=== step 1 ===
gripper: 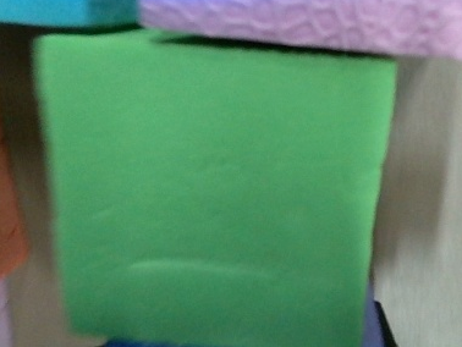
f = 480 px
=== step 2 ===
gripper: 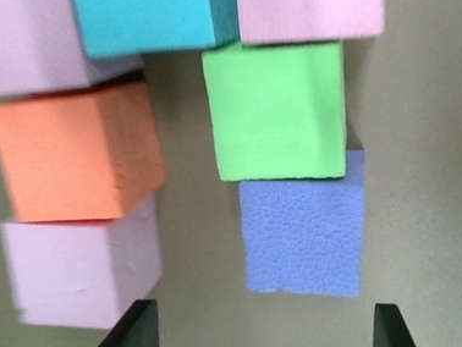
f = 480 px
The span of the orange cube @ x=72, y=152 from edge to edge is 8cm.
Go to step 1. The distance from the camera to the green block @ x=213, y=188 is 8cm.
